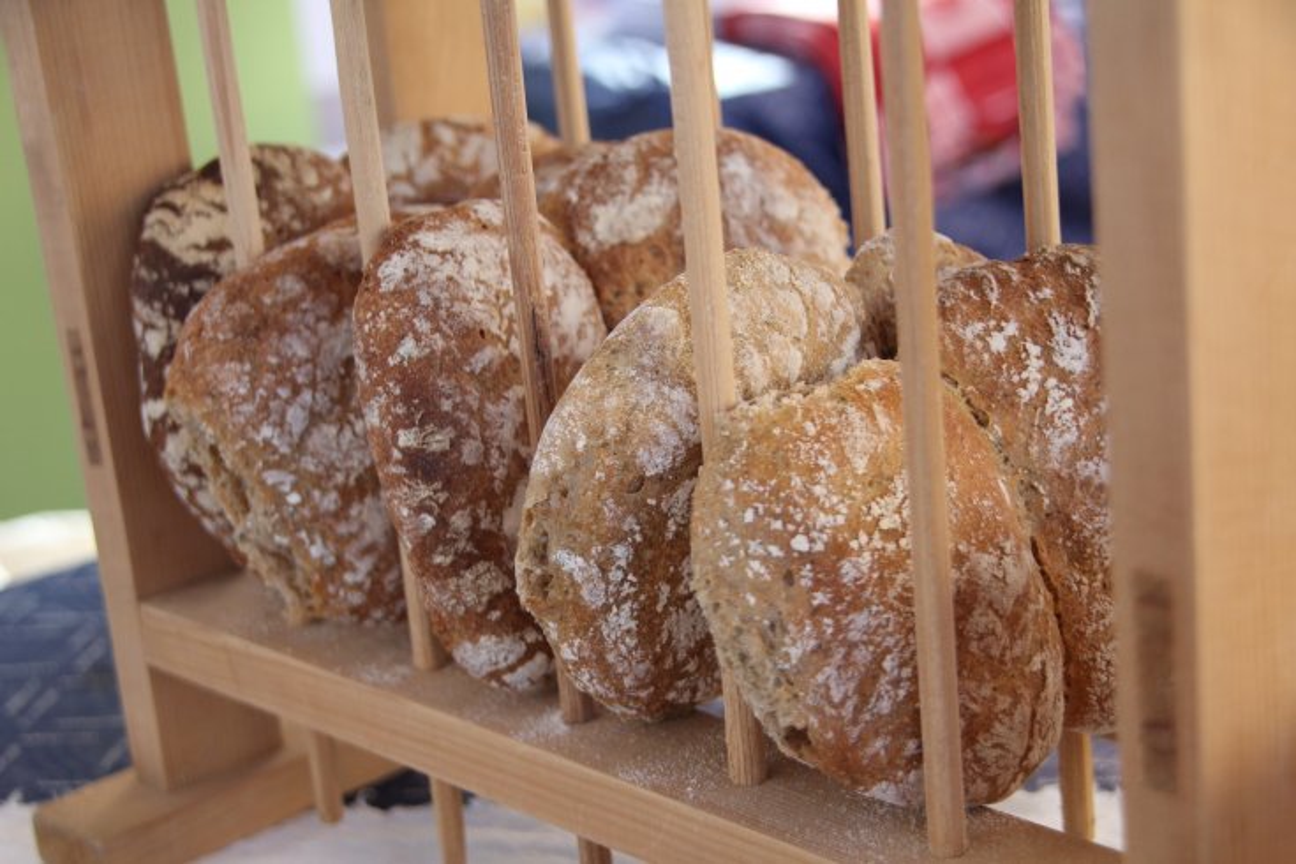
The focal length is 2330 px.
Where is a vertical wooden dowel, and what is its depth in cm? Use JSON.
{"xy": [1076, 783], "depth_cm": 89.2}
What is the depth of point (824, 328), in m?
0.795
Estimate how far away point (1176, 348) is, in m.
0.625
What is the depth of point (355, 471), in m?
0.920
